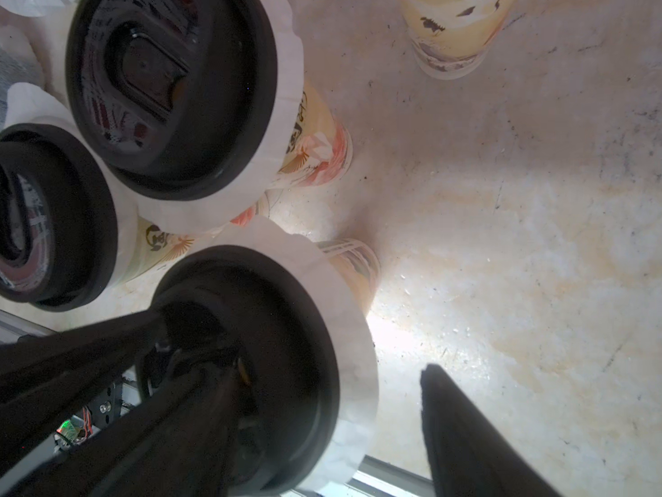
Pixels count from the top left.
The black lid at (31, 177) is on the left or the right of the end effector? left
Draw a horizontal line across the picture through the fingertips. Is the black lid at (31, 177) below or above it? above
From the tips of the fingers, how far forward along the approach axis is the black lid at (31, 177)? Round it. 0.06 meters
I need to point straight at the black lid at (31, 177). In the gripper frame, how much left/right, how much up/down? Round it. left by 0.13 meters and up by 0.05 meters
